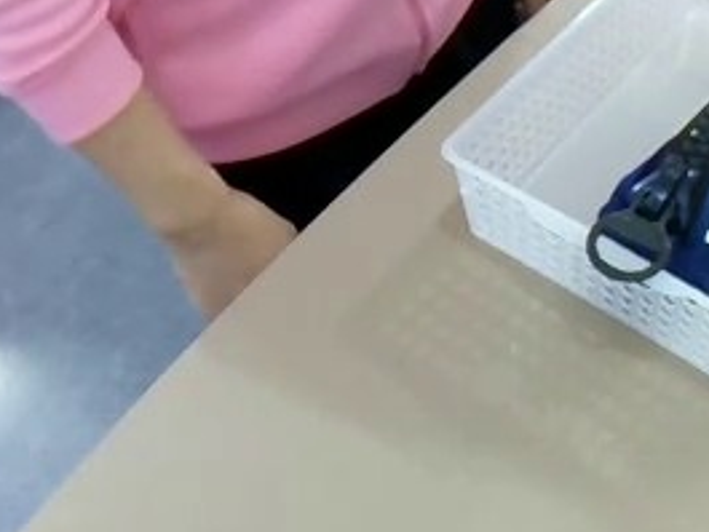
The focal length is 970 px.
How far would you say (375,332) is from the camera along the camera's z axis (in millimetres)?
545

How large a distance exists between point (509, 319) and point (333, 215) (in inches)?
5.15

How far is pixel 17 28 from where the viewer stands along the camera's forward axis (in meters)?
0.525

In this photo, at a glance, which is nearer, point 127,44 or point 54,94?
point 54,94

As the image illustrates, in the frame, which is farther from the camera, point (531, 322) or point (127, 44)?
point (127, 44)

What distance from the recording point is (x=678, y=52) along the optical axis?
641 mm

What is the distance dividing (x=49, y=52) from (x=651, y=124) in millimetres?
372

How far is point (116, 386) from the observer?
1631 millimetres

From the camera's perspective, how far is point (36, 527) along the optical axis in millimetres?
505

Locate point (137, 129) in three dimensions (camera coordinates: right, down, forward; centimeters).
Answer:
(-13.6, -8.7, 59.8)

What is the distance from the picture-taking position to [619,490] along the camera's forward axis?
469 mm

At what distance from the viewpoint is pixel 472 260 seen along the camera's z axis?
563 mm

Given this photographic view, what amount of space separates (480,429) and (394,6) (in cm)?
34.8

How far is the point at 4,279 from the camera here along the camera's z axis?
1.819m

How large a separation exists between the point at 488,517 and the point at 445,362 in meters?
0.094

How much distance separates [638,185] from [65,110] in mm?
334

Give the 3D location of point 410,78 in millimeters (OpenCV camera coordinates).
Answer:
(44, -156, 797)

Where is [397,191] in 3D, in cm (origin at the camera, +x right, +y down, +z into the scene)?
(2.6, -4.7, 60.2)

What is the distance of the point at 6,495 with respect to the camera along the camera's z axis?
1.540 meters

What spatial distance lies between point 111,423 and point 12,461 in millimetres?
190
